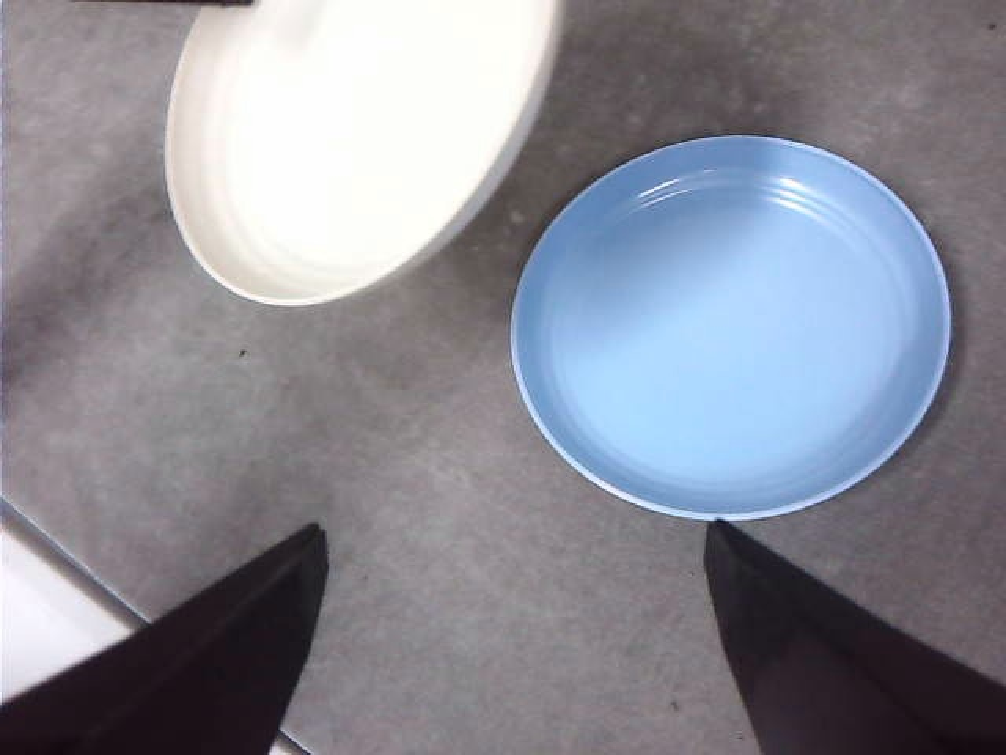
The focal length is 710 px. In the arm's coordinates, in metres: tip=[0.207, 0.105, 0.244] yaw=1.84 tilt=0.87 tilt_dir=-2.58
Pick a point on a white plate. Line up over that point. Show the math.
White plate: pixel (354, 132)
Where the gripper would land: (673, 654)
Offset right in the picture ≈ -0.108 m
Offset up in the picture ≈ 0.210 m
Picture right, in the arm's axes = (cos(yaw), sin(yaw)) = (cos(1.84), sin(1.84)) = (-0.266, 0.964)
Picture up, in the arm's axes = (-sin(yaw), cos(yaw)) = (-0.964, -0.266)
Move = offset right × picture right + offset up × picture up = -0.108 × (-0.266, 0.964) + 0.210 × (-0.964, -0.266) = (-0.174, -0.160) m
Target = tip + move = (0.207, 0.105) + (-0.174, -0.160) = (0.033, -0.055) m
Distance to move = √((-0.174)² + (-0.160)²) = 0.236 m
Lined up before moving (within 0.02 m)? 0.236 ≥ 0.02, so no
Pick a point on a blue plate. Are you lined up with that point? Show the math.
Blue plate: pixel (731, 323)
Where the gripper would land: (673, 654)
Offset right in the picture ≈ 0.044 m
Offset up in the picture ≈ 0.153 m
Picture right, in the arm's axes = (cos(yaw), sin(yaw)) = (cos(1.84), sin(1.84)) = (-0.266, 0.964)
Picture up, in the arm's axes = (-sin(yaw), cos(yaw)) = (-0.964, -0.266)
Move = offset right × picture right + offset up × picture up = 0.044 × (-0.266, 0.964) + 0.153 × (-0.964, -0.266) = (-0.159, 0.002) m
Target = tip + move = (0.207, 0.105) + (-0.159, 0.002) = (0.048, 0.107) m
Distance to move = √((-0.159)² + 0.002²) = 0.159 m
Lined up (within 0.02 m)? 0.159 ≥ 0.02, so no
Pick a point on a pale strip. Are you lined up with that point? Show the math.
Pale strip: pixel (47, 631)
Where the gripper would land: (673, 654)
Offset right in the picture ≈ -0.347 m
Offset up in the picture ≈ 0.015 m
Picture right, in the arm's axes = (cos(yaw), sin(yaw)) = (cos(1.84), sin(1.84)) = (-0.266, 0.964)
Picture up, in the arm's axes = (-sin(yaw), cos(yaw)) = (-0.964, -0.266)
Move = offset right × picture right + offset up × picture up = -0.347 × (-0.266, 0.964) + 0.015 × (-0.964, -0.266) = (0.078, -0.338) m
Target = tip + move = (0.207, 0.105) + (0.078, -0.338) = (0.285, -0.233) m
Distance to move = √(0.078² + (-0.338)²) = 0.347 m
Lined up (within 0.02 m)? 0.347 ≥ 0.02, so no
